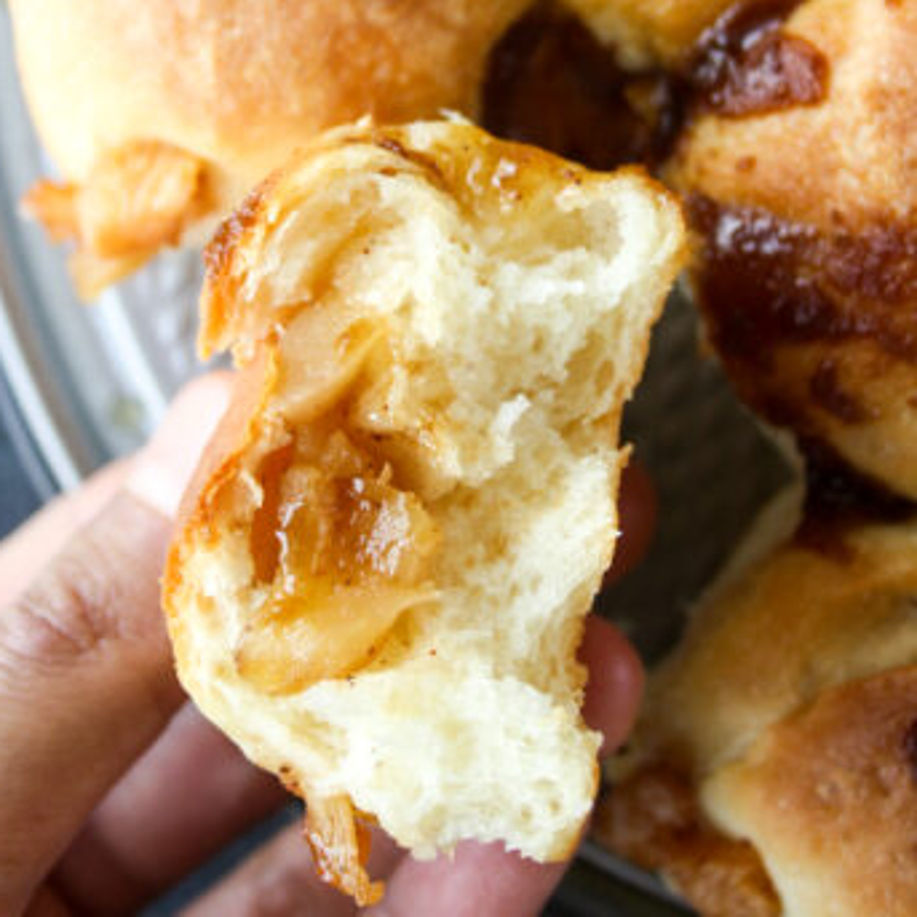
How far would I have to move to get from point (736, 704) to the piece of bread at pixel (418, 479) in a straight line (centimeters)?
6.8
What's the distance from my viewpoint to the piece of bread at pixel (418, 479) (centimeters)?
24.6
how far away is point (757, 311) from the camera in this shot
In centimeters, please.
27.3
